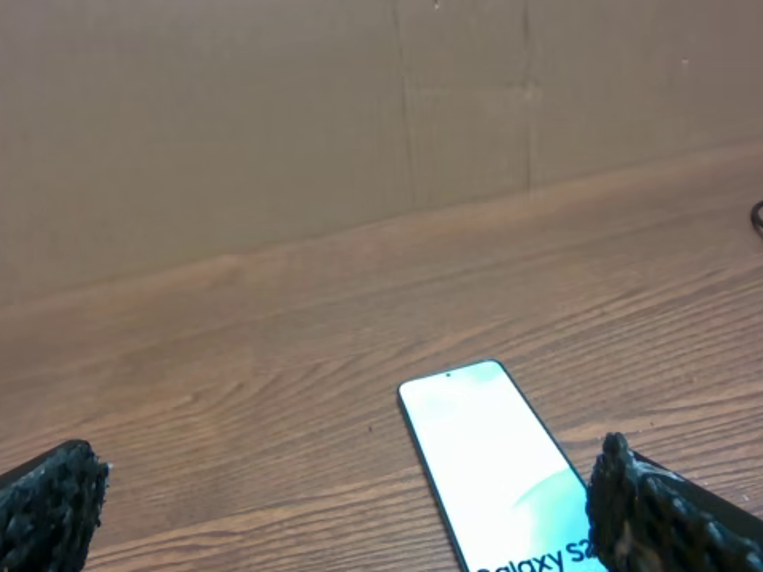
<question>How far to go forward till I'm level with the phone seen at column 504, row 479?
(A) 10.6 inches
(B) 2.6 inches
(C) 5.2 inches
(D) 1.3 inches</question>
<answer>C</answer>
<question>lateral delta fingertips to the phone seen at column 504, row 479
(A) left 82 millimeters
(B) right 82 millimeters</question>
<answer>B</answer>
